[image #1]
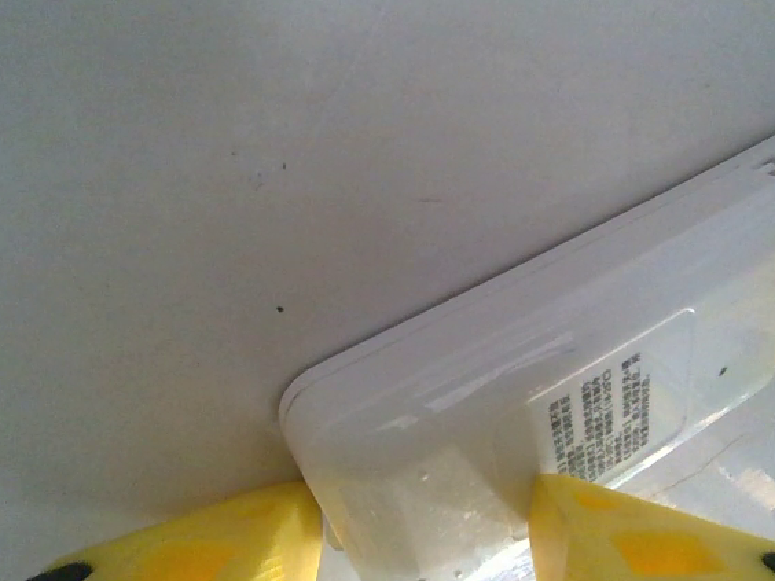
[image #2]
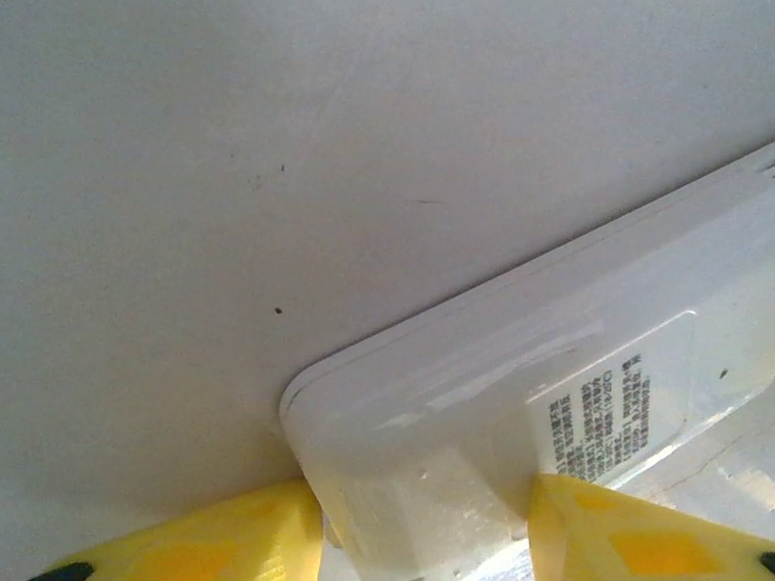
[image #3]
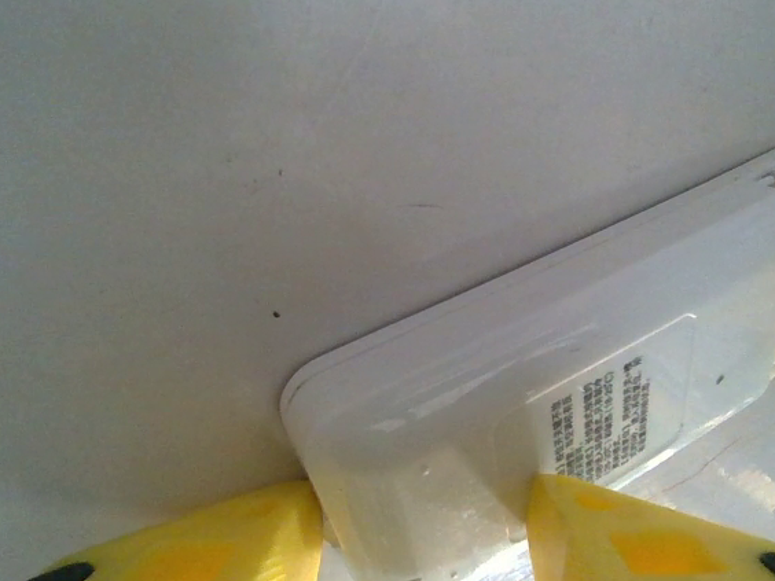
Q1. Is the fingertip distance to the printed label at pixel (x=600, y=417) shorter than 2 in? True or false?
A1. true

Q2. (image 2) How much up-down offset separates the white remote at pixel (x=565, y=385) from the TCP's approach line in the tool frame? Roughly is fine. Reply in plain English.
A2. Nudge it 1 in up.

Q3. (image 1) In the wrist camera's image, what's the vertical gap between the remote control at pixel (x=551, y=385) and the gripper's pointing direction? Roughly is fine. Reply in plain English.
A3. Just 1 in up.

